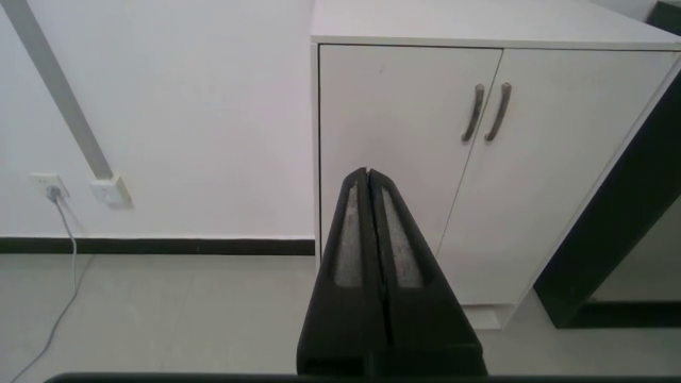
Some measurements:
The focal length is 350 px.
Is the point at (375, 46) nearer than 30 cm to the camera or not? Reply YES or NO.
NO
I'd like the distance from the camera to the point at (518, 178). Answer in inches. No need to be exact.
Roughly 24 in from the viewpoint.
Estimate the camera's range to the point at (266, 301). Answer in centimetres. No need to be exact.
101 cm from the camera.
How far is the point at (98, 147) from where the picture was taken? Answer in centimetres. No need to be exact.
That's 86 cm.
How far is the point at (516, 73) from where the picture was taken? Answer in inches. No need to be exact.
19 in, roughly.
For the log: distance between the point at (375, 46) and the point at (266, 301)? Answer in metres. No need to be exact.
Looks like 0.80 m.
